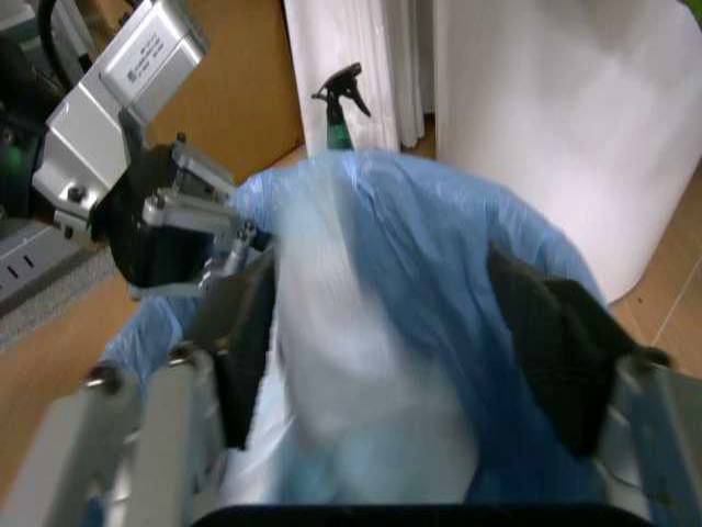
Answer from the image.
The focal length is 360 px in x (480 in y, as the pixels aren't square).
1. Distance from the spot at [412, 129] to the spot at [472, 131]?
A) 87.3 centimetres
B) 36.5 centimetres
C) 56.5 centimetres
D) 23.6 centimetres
B
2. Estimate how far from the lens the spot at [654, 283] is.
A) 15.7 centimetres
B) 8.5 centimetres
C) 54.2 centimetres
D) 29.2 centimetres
C
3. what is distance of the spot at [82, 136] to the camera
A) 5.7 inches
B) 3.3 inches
A
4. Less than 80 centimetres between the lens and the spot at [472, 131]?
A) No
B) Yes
B
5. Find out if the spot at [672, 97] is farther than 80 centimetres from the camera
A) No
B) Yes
A
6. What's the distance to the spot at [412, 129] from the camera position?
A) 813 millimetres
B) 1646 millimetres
A
